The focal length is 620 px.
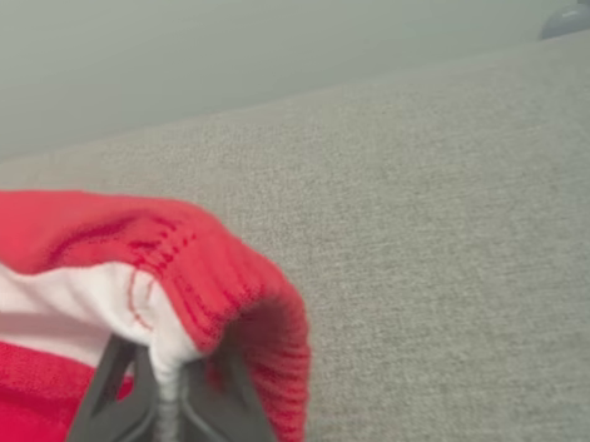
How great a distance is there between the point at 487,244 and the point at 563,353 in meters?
0.039

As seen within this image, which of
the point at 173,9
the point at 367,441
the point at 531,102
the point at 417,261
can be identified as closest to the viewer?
the point at 367,441

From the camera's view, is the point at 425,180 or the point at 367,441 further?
the point at 425,180

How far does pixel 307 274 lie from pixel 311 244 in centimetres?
1.4

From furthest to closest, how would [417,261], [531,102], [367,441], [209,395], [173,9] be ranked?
[173,9] → [531,102] → [417,261] → [367,441] → [209,395]

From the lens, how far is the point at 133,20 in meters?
0.492

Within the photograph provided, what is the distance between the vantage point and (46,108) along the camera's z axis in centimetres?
54.1

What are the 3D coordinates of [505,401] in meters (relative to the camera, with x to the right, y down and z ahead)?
(0.045, 0.040, 0.149)

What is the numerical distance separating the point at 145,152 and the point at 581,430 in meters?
0.198

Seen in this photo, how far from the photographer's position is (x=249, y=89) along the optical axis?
0.542 meters

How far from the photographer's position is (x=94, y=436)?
7.0cm

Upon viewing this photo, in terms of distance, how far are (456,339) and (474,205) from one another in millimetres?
54

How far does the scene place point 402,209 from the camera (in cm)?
20.5

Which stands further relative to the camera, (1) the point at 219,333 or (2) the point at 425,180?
(2) the point at 425,180

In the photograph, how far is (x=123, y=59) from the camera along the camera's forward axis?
0.514 m

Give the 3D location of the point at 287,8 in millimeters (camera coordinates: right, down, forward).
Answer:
(-7, -170, 496)

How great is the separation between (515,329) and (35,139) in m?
0.510

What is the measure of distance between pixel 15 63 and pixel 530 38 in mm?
427

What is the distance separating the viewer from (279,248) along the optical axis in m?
0.200

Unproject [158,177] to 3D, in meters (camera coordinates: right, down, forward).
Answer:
(-0.057, -0.019, 0.252)

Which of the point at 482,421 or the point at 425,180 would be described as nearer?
the point at 482,421

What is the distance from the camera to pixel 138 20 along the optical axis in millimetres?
492

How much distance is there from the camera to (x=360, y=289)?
18.1 cm
